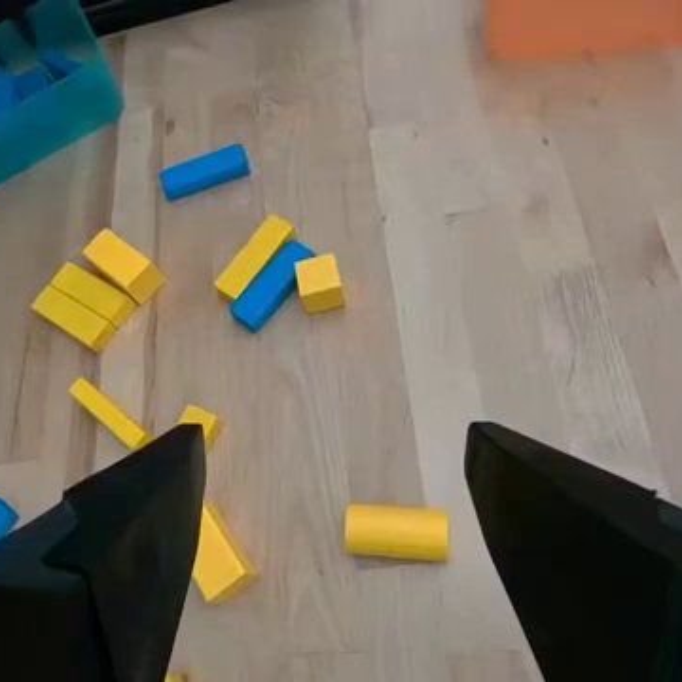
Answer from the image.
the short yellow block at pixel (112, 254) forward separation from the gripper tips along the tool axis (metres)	0.39
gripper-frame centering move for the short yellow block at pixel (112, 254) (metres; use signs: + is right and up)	(-0.15, -0.05)
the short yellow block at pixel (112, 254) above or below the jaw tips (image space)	above
